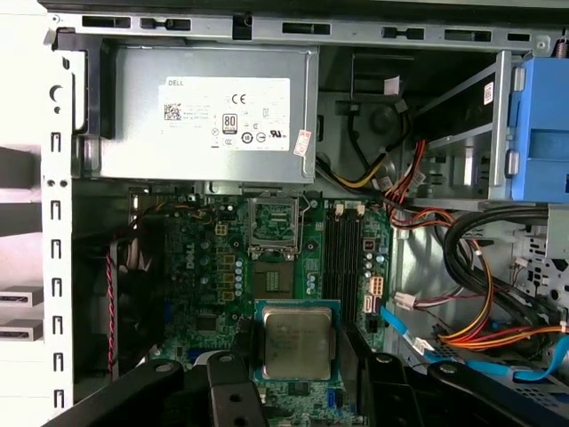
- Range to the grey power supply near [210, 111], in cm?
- 20.9 cm, roughly.
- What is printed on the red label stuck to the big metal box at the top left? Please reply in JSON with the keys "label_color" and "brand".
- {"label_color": "white, not red", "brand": "DELL"}
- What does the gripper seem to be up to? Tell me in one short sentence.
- It seems to be installing or removing a CPU chip on a motherboard.
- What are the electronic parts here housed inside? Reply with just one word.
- Case
